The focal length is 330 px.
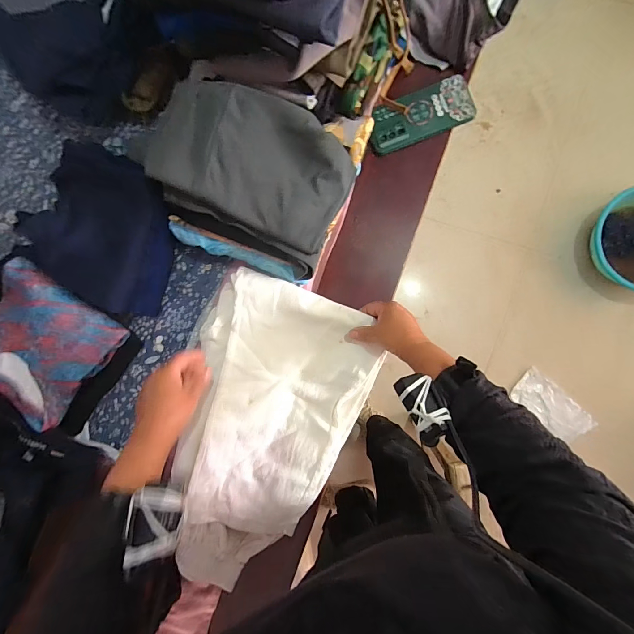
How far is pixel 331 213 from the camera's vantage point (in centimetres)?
44.7

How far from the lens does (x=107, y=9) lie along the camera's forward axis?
1.610 ft

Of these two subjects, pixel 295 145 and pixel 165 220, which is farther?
pixel 165 220

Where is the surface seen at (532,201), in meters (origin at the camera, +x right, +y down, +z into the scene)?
(0.792, -0.424, 1.198)

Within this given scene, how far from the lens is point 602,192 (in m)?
1.194

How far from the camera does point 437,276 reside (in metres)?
1.177

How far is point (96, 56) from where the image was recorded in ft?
1.689

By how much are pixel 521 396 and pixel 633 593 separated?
111.9 centimetres

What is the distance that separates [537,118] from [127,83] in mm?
1335

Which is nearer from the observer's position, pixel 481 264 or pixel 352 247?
pixel 352 247

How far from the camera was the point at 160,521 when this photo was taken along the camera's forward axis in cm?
27.9

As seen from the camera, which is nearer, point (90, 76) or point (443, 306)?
point (90, 76)

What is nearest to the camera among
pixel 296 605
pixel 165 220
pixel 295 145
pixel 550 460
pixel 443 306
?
pixel 296 605

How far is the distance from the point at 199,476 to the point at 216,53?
58.7cm

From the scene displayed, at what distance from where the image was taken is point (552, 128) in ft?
3.905

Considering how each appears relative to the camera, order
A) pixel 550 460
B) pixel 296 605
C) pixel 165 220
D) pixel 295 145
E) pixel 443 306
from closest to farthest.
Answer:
1. pixel 296 605
2. pixel 550 460
3. pixel 295 145
4. pixel 165 220
5. pixel 443 306

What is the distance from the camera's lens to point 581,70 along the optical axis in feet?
3.866

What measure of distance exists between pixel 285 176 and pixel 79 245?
1.026ft

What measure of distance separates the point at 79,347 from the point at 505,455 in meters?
0.579

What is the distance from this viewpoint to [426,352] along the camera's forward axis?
0.401 metres

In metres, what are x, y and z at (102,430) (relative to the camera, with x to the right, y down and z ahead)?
(-0.372, 0.198, 0.567)

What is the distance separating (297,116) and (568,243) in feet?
4.007

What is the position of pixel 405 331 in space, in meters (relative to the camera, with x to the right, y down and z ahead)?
(0.115, 0.019, 0.424)
